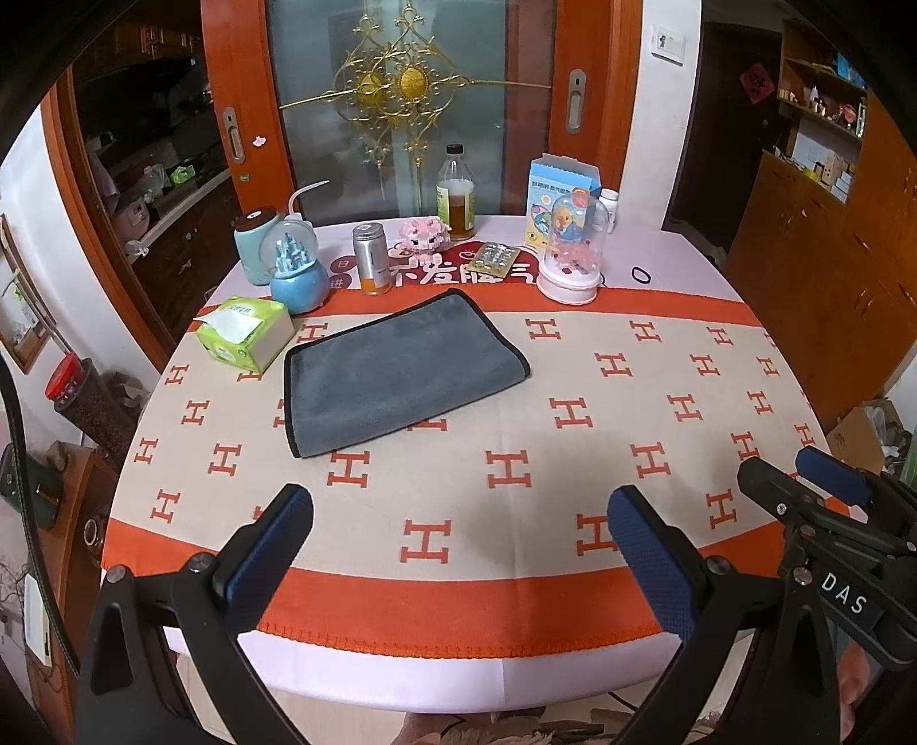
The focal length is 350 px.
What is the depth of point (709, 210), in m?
2.214
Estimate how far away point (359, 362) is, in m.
0.448
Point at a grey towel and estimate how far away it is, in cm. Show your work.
Location: (361, 384)
Endpoints: (285, 410), (498, 332)
Apparent size = √((498 - 285)² + (410 - 332)²) = 227 px
True size ≈ 29.1 cm
Depth = focal length · true size / apparent size = 350 · 29.1 / 227 = 44.9 cm
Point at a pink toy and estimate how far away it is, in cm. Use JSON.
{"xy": [424, 236], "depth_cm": 57.3}
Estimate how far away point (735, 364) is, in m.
0.460
